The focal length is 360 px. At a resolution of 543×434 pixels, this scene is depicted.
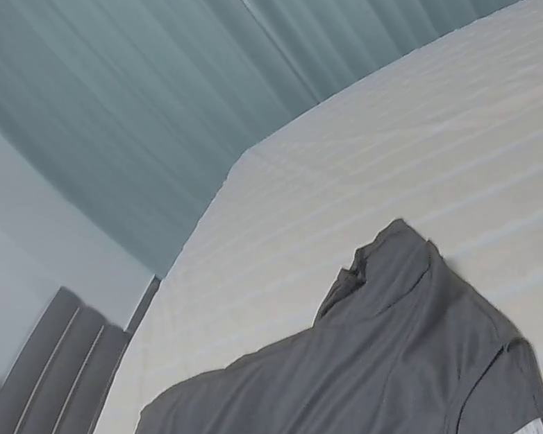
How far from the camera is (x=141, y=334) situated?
84.7 centimetres

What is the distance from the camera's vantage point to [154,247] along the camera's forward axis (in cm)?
249.7

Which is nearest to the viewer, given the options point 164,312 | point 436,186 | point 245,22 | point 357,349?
point 357,349

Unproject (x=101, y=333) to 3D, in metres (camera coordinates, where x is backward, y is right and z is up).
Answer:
(-2.118, -1.057, -0.657)

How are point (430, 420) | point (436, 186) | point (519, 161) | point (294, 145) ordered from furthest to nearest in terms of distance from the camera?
point (294, 145), point (436, 186), point (519, 161), point (430, 420)

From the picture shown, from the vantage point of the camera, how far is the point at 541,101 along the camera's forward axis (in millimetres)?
444

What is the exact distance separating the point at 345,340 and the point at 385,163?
1.202ft

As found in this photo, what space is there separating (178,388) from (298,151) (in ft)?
2.31

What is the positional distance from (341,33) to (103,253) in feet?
6.33

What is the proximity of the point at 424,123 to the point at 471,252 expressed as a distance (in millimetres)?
383

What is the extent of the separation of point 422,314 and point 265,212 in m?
0.57

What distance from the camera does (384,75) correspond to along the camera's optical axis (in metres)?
1.12

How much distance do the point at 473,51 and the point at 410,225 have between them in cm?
64.7

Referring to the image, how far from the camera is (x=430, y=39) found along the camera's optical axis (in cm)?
136.4

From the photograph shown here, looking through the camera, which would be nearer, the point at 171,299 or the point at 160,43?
the point at 171,299

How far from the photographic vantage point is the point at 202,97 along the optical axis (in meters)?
1.80

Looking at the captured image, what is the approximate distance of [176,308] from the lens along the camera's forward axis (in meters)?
0.81

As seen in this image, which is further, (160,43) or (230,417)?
(160,43)

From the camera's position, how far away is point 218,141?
1932 mm

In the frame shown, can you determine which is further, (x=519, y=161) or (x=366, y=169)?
(x=366, y=169)

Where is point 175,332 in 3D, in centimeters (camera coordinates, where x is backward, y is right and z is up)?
(-71.5, -20.0, -22.2)

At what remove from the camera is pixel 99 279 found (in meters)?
2.30

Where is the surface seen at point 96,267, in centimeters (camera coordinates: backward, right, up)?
(-231.5, -114.0, -29.1)
